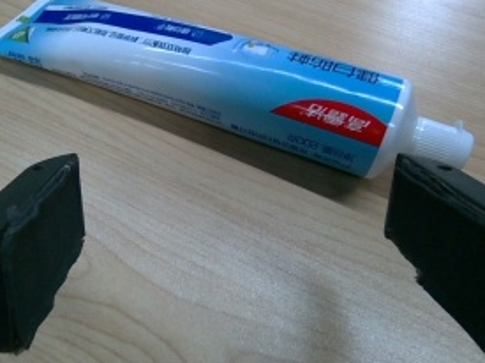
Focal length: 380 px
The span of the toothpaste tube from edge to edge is 0.036 meters.
